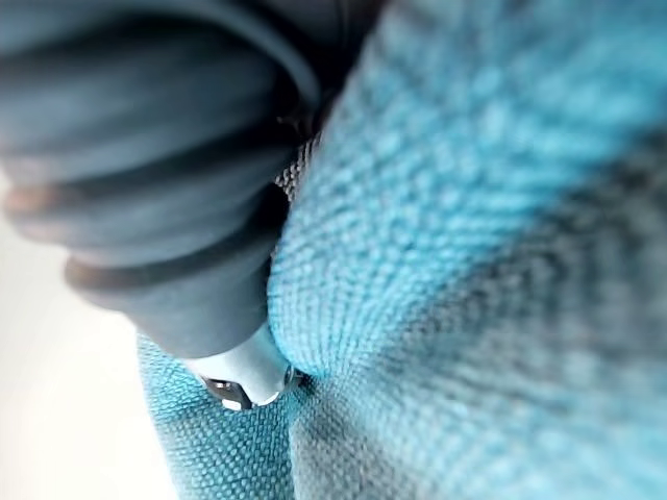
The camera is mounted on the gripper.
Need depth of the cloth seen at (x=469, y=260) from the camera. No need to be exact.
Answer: 5 centimeters
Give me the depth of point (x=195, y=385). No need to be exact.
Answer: 11 centimeters
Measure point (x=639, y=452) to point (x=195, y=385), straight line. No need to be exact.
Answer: 11 centimeters
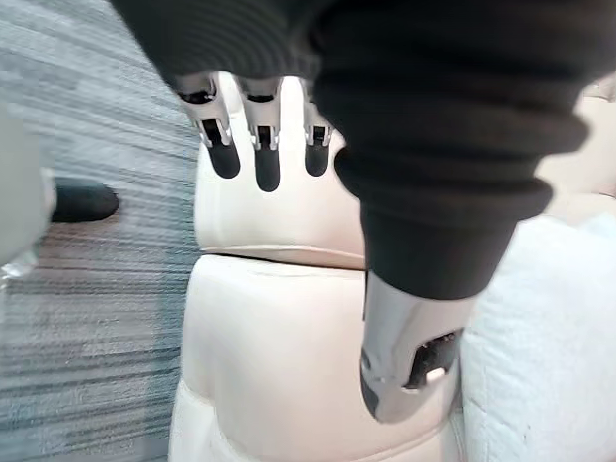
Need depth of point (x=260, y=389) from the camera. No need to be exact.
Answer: 31 centimeters
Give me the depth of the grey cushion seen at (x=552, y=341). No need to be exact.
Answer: 32 centimeters
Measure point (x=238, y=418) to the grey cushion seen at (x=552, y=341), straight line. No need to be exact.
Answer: 35 centimeters
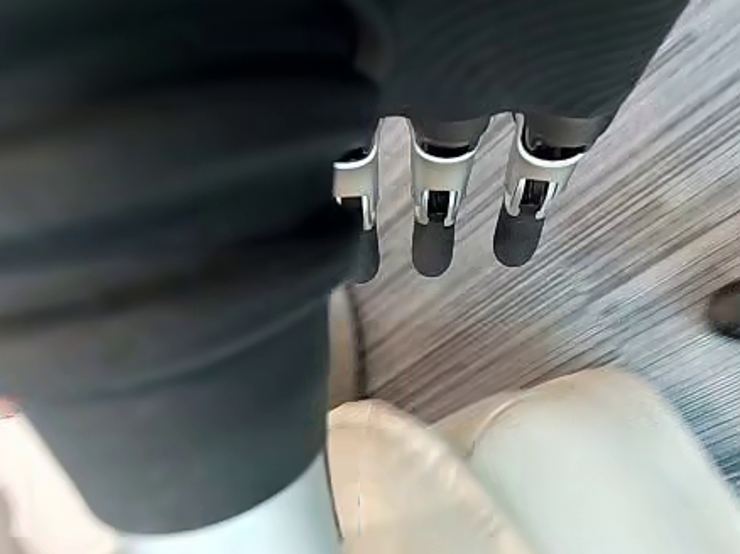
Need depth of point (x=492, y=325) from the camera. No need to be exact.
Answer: 62 centimeters
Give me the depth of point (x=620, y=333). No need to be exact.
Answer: 54 centimeters
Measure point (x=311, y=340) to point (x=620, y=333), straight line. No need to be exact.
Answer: 55 centimeters
